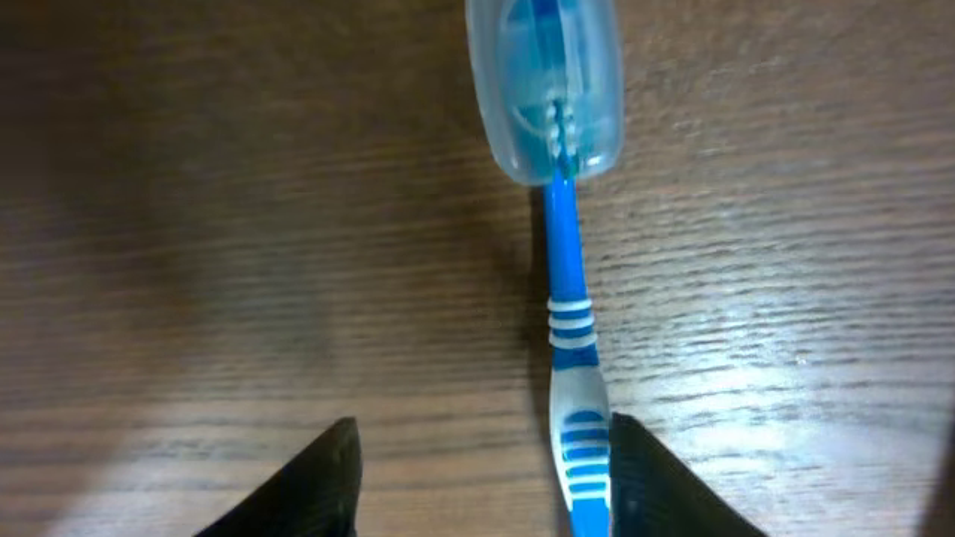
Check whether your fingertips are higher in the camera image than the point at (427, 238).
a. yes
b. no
b.
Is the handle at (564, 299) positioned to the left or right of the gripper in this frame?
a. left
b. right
b.
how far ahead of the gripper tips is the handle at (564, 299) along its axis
17 millimetres
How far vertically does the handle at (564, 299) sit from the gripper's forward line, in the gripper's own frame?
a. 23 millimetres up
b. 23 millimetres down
a.
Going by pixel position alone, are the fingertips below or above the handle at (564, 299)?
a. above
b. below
b.
